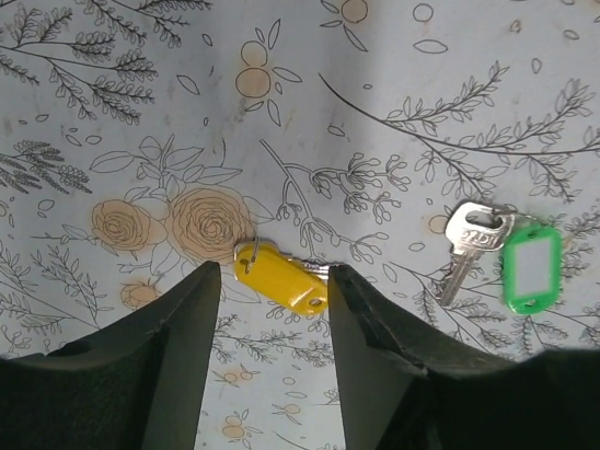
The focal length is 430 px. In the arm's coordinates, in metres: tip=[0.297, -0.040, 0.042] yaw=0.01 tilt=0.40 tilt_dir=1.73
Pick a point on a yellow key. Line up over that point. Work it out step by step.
Yellow key: pixel (273, 275)
Spot straight below the gripper: (278, 222)
Error right in the image ≈ -0.002 m
Error up in the image ≈ -0.024 m
Image right, in the arm's axes = (cos(yaw), sin(yaw)) = (cos(0.01), sin(0.01)) = (1.000, 0.010)
Image up, in the arm's axes = (-sin(yaw), cos(yaw)) = (-0.010, 1.000)
Move = error right × image right + error up × image up = -0.002 × (1.000, 0.010) + (-0.024) × (-0.010, 1.000) = (-0.002, -0.024) m
Target = tip + move = (0.297, -0.040) + (-0.002, -0.024) = (0.295, -0.064) m
Length of the move = √((-0.002)² + (-0.024)²) = 0.024 m
Already lined up (within 0.02 m)? 0.024 ≥ 0.02, so no
